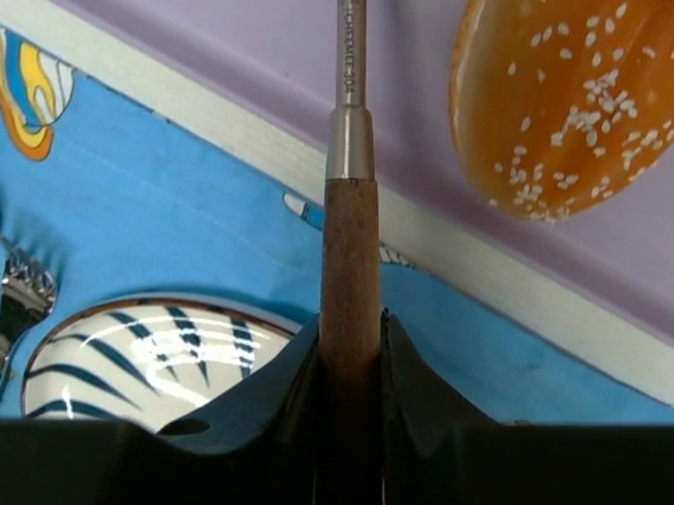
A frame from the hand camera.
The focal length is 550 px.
> Is it point <284, 114> or point <623, 81> that's farther from the camera?
Point <284, 114>
> Report the point-to-point distance between point <631, 266> and point <265, 125>. (Unit: centimetres)
Approx. 11.9 cm
> what depth is point <351, 10> at
(Unit: centimetres)
Approx. 12.2 cm
